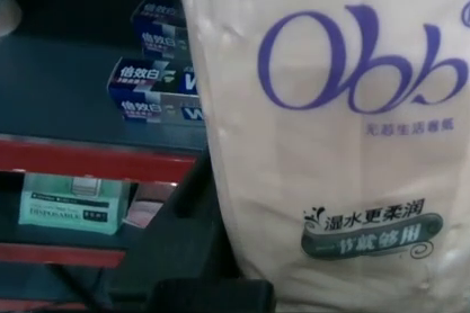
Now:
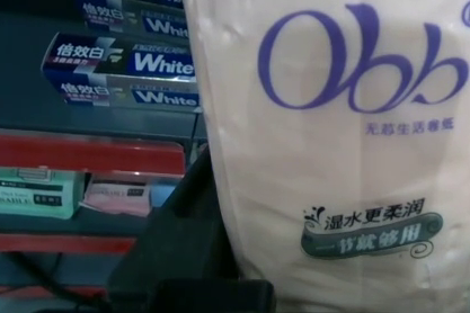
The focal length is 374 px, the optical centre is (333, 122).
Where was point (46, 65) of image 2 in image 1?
[111, 85]
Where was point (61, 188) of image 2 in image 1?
[107, 205]
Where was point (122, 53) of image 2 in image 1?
[174, 74]
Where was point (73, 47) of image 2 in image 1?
[134, 69]
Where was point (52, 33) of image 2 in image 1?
[116, 58]
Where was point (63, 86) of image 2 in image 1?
[123, 103]
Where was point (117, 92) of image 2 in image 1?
[169, 110]
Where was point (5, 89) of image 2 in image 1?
[73, 107]
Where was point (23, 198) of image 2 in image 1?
[74, 214]
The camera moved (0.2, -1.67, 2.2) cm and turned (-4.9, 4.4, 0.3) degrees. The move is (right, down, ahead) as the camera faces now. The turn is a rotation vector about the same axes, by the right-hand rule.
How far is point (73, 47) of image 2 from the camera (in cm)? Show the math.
Match in image 1: (134, 69)
Lens distortion: small
With the camera's turn undone = (134, 69) rotated by (4.9, -4.4, -0.3) degrees = (91, 34)
Parallax in x = 91 - 73 = 18 px
Pixels from centre = 91 - 333 = -242 px
Depth = (focal length * move right - pixels from centre * move ahead) / parallax = (374 * 0.2 - (-242) * 2.2) / 18 = (74.8 - (-532.4)) / 18 = 607.2 / 18 = 33.7 cm
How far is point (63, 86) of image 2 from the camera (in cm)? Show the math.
Match in image 1: (123, 103)
Lens distortion: small
With the camera's turn undone = (123, 103) rotated by (4.9, -4.4, -0.3) degrees = (81, 70)
Parallax in x = 81 - 63 = 18 px
Pixels from centre = 81 - 333 = -252 px
Depth = (focal length * move right - pixels from centre * move ahead) / parallax = (374 * 0.2 - (-252) * 2.2) / 18 = (74.8 - (-554.4)) / 18 = 629.2 / 18 = 35.0 cm
